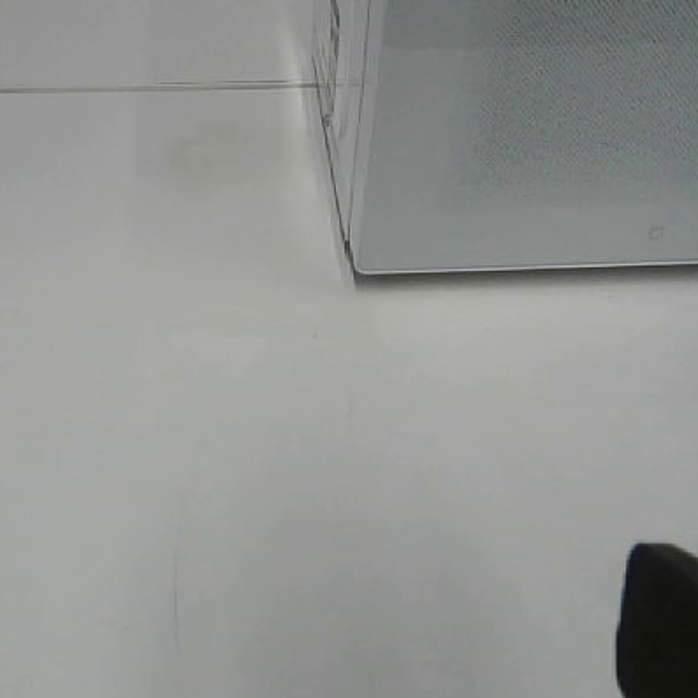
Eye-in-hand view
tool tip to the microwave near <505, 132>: 399 millimeters
